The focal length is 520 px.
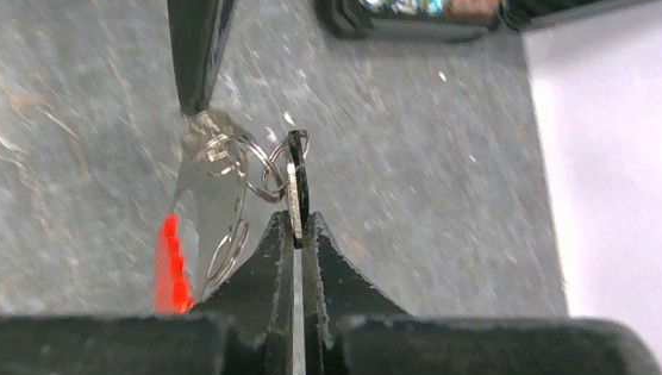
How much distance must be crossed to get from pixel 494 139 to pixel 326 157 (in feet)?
0.763

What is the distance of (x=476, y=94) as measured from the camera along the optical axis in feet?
1.960

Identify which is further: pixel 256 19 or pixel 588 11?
pixel 588 11

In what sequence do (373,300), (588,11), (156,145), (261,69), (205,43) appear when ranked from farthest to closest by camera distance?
(588,11), (261,69), (156,145), (205,43), (373,300)

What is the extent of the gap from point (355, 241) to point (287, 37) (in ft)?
0.659

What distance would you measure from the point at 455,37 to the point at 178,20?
432 millimetres

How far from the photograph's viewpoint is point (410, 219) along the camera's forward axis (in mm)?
530

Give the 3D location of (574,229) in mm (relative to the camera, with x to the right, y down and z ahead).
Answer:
(302, 51, 656)

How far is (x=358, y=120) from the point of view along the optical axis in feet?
1.657

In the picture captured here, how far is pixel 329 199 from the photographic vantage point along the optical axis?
0.480m

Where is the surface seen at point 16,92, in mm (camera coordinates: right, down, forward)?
(-223, -67, 348)

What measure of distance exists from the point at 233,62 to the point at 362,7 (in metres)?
0.124

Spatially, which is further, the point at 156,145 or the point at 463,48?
the point at 463,48

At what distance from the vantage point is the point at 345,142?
0.495 m

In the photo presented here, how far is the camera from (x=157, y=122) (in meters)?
0.400

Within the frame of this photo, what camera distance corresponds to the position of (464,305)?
0.562m

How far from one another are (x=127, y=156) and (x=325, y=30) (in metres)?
0.224

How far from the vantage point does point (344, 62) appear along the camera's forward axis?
1.644 feet

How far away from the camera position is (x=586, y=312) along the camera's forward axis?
2.154 ft

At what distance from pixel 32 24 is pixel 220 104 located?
0.151m

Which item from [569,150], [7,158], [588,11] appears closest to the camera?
[7,158]

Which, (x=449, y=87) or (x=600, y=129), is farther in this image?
(x=600, y=129)

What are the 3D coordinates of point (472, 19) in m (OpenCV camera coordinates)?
(0.143, -0.171, 0.524)
